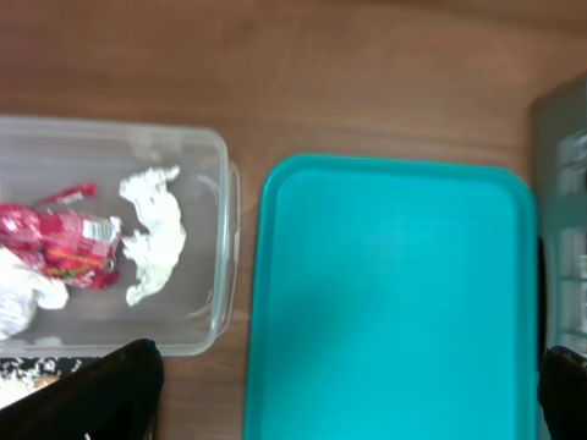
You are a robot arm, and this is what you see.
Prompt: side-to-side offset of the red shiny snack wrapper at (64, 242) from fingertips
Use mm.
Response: Left by 281 millimetres.

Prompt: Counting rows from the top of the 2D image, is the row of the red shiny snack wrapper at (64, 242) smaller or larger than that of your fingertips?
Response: Smaller.

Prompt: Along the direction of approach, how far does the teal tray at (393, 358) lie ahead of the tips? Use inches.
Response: 9.8 inches.

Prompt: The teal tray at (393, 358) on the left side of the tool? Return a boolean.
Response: False

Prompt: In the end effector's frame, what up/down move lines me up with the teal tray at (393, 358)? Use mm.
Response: Down by 249 millimetres.

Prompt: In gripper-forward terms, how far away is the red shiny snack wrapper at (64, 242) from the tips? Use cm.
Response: 26.3 centimetres.

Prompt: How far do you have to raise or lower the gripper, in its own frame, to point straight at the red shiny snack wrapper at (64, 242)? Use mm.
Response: Down by 115 millimetres.

